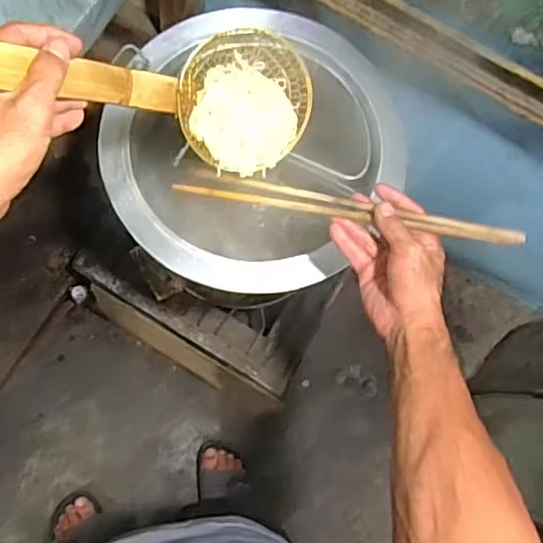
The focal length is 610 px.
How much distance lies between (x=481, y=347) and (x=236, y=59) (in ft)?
3.516

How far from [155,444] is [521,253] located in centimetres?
86.4

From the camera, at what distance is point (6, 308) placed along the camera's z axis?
1211 mm

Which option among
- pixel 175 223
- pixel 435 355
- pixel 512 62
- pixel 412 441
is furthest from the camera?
pixel 175 223

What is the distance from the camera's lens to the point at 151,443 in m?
1.376

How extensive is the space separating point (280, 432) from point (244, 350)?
1.134 ft

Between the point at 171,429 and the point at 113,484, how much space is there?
17.2 cm

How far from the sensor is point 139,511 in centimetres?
133.4

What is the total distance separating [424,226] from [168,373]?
892mm

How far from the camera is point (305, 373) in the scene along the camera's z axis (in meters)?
1.413

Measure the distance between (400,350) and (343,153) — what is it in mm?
382

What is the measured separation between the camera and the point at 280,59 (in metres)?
0.677

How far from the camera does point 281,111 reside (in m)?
0.686

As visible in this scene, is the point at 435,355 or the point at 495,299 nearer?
the point at 435,355

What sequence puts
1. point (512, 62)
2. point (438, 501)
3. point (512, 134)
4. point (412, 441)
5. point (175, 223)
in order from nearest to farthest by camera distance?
1. point (438, 501)
2. point (412, 441)
3. point (512, 62)
4. point (175, 223)
5. point (512, 134)

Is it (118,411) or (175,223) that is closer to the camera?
(175,223)

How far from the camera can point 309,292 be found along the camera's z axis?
1121 mm

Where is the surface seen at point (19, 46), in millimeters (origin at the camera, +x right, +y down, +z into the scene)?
(-169, -151, 385)

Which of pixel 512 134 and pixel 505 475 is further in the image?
pixel 512 134

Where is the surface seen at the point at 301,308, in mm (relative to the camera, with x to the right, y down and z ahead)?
(51, 65, 1119)

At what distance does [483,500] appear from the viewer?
452mm

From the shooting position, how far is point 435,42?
2.680 feet

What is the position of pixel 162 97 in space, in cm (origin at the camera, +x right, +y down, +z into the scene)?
(-11.1, -17.7, 59.8)
